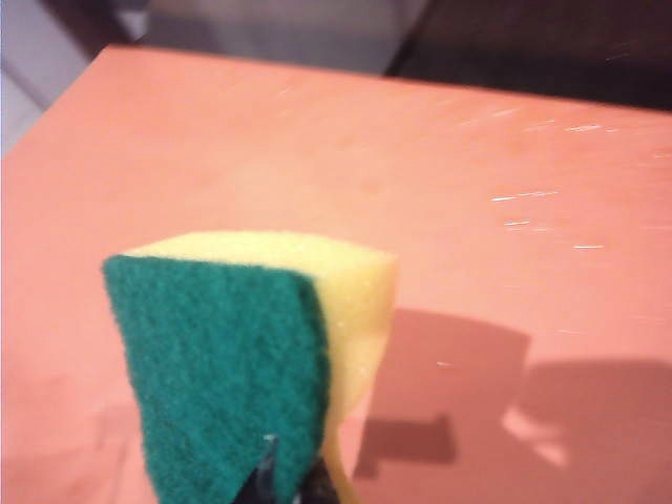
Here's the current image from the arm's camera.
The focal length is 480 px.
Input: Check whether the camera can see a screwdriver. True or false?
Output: False
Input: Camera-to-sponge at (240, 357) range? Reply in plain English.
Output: Around 89 mm.
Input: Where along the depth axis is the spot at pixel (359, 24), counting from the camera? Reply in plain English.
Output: Somewhere near 453 mm.
